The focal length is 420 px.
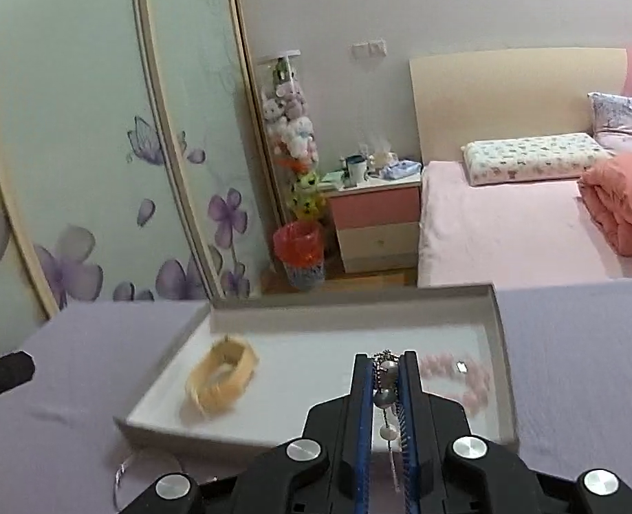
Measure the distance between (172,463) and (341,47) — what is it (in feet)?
7.117

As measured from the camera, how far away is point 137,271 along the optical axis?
140.2 centimetres

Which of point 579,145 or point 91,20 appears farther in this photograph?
point 579,145

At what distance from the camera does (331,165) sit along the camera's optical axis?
2331 mm

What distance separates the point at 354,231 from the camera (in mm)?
2096

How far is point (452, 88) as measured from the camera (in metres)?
1.933

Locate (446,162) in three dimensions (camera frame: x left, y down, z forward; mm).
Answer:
(-653, -483, 2050)

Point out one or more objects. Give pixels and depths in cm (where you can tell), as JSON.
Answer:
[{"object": "thin beaded chain", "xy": [386, 404]}, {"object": "tan watch", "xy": [222, 385], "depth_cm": 35.8}]

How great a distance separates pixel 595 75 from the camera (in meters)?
1.669

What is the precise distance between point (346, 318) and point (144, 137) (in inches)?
52.41

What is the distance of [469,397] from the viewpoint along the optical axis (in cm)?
29.4

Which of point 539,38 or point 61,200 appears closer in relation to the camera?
point 61,200

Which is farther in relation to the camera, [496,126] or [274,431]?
[496,126]

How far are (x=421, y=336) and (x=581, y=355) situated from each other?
0.506 ft

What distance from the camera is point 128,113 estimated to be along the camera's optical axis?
4.507ft

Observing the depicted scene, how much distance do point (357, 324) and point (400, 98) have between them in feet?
6.285

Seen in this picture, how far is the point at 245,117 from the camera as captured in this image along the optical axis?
2193 millimetres

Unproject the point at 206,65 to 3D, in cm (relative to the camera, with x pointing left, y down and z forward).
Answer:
(54.8, -89.7, 183.9)
